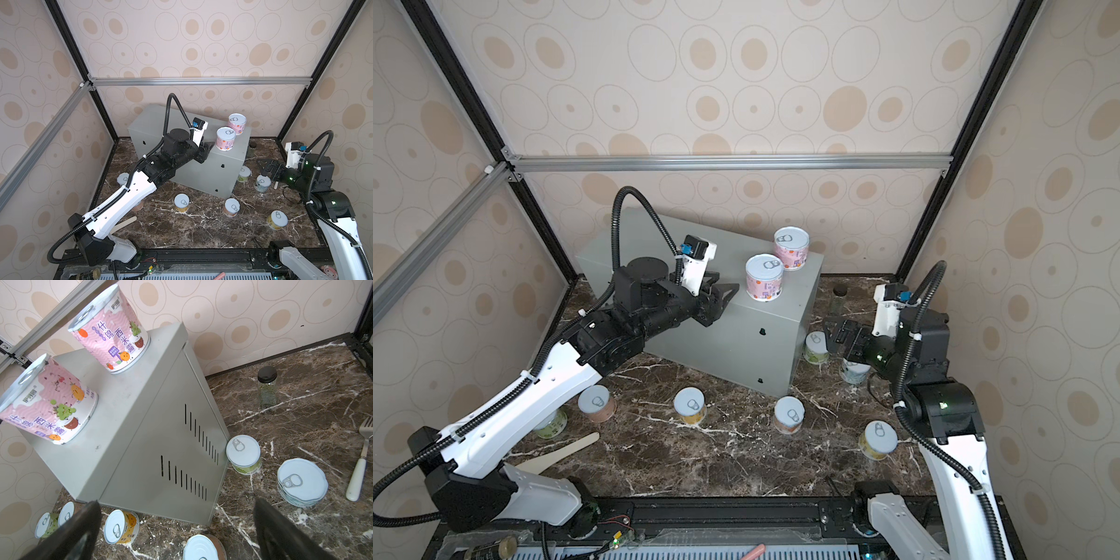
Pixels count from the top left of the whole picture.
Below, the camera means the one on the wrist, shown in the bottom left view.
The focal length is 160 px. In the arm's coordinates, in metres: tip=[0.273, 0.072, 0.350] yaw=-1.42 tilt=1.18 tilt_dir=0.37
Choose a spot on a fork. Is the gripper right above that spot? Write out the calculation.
Fork: at (362, 459)
Spot straight below the gripper: (249, 536)
Gap right in the picture ≈ 0.241 m
Gap up in the picture ≈ 0.108 m
Picture right, in the arm's axes = (cos(yaw), sin(yaw)) = (cos(-1.42), sin(-1.42)) = (0.150, -0.989)
Picture up, in the arm's axes = (-sin(yaw), cos(yaw)) = (0.989, 0.150)
Move = gap right × picture right + gap up × picture up = 0.241 × (0.150, -0.989) + 0.108 × (0.989, 0.150) = (0.143, -0.222) m
Target = tip + move = (0.273, 0.072) + (0.143, -0.222) = (0.416, -0.150) m
Length of the move = √(0.143² + (-0.222)²) = 0.264 m
Lined up (within 0.02 m)? 0.264 ≥ 0.02, so no
